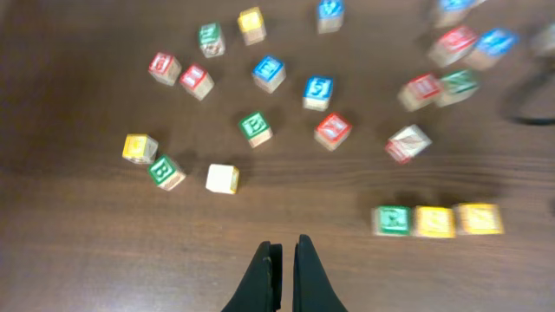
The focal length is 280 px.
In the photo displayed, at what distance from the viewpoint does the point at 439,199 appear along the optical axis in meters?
0.332

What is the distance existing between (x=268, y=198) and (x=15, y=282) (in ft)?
1.148

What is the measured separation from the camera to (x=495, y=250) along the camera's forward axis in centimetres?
30.8

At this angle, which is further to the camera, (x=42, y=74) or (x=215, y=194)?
(x=42, y=74)

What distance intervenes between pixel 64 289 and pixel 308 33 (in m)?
0.486

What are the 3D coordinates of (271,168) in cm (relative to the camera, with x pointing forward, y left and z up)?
(37.1, 0.8, -1.6)

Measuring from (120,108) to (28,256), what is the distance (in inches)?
9.27

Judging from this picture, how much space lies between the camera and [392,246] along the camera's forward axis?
12.72 inches

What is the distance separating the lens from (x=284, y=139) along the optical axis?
0.382 meters

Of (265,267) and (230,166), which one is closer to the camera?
(265,267)

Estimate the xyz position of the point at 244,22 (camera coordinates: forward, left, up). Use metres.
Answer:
(0.415, 0.050, 0.198)

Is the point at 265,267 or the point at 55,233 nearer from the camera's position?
the point at 265,267

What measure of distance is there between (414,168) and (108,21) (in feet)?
1.823

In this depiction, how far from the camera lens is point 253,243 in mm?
344

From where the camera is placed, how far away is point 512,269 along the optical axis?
0.300 m

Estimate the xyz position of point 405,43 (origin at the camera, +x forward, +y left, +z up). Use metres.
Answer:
(0.405, -0.184, 0.163)

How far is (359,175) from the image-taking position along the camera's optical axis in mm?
354

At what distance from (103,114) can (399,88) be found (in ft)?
1.444

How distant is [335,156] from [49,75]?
0.494m

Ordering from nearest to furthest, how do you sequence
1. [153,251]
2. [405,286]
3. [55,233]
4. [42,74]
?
[405,286], [153,251], [55,233], [42,74]

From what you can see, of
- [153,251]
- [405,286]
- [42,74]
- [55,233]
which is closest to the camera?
[405,286]

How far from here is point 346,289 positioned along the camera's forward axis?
0.315 m

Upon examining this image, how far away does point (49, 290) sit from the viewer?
35.7 cm
